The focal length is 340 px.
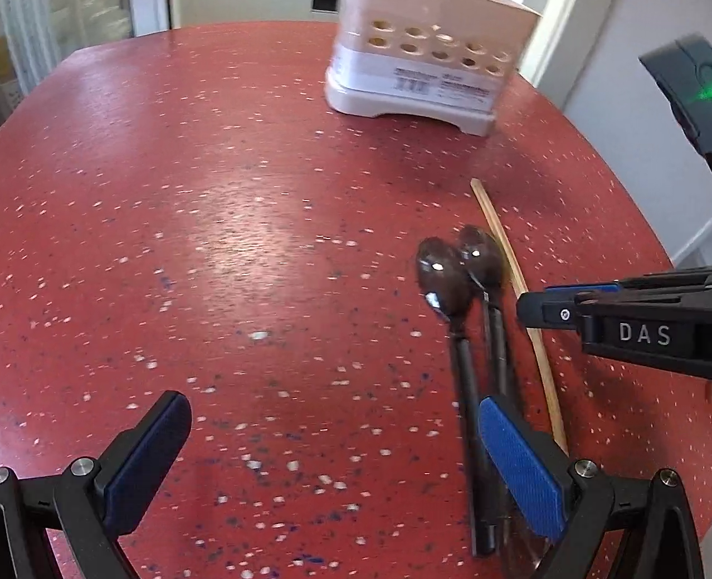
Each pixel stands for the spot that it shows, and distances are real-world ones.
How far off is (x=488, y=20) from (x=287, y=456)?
296mm

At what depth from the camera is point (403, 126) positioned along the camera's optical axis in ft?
0.856

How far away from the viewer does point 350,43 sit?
0.207 m

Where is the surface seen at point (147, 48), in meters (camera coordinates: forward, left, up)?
(0.323, 0.280, 0.339)

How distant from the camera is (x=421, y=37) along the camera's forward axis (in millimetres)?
198

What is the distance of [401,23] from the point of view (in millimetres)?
188

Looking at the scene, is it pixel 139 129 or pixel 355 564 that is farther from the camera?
pixel 139 129

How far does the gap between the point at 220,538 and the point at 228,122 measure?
0.263 meters

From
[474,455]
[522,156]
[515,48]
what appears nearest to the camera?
[474,455]

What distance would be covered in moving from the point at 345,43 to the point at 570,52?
1.431 feet

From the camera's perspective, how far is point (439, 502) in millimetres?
120

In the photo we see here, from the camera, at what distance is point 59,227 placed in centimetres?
15.5

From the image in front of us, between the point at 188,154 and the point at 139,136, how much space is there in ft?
0.193

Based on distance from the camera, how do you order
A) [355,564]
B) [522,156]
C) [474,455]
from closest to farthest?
[355,564] → [474,455] → [522,156]

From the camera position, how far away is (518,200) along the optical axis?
236 mm

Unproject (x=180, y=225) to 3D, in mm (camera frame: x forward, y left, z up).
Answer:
(170, 96, 36)

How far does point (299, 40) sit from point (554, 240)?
1.270 feet

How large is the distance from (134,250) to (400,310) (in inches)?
5.70

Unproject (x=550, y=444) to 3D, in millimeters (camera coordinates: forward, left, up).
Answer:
(75, -53, -41)

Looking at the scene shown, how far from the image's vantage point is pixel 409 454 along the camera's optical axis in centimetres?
13.0

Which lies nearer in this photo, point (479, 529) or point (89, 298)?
point (479, 529)

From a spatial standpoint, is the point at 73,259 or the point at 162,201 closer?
the point at 73,259

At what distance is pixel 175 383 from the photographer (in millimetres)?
128
